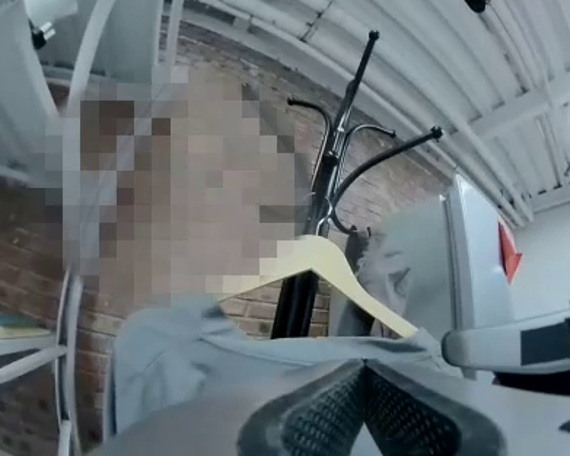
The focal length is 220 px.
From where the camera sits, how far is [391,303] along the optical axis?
0.31 meters

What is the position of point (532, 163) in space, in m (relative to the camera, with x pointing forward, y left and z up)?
(1.436, -2.669, 0.861)

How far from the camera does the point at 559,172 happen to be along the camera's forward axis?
1316 mm

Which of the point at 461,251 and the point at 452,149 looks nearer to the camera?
the point at 461,251

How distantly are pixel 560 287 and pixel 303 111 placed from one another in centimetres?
357.0

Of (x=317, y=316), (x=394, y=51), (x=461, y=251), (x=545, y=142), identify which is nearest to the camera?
(x=461, y=251)

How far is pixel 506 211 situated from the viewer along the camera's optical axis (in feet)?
6.06

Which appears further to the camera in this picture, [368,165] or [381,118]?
[381,118]

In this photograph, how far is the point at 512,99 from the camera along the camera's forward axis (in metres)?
1.03

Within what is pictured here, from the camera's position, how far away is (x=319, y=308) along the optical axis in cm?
84.0

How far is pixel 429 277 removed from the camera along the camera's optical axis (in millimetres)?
420

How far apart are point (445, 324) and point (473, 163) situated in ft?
6.04

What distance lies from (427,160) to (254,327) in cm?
179.7

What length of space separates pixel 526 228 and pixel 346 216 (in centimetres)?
316.0

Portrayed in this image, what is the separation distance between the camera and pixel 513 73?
2.901 ft

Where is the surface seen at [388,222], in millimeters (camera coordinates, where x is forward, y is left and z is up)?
(612, -306, 22)

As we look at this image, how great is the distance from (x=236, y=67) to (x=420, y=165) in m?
1.42

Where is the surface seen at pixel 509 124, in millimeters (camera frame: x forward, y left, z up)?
(1090, -1679, 924)

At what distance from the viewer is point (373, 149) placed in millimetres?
1290

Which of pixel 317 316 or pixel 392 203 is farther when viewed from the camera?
pixel 392 203

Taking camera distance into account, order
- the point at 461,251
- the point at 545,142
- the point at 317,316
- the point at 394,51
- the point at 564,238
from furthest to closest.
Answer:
the point at 564,238
the point at 545,142
the point at 394,51
the point at 317,316
the point at 461,251

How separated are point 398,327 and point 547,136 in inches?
107.44

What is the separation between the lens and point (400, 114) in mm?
1241
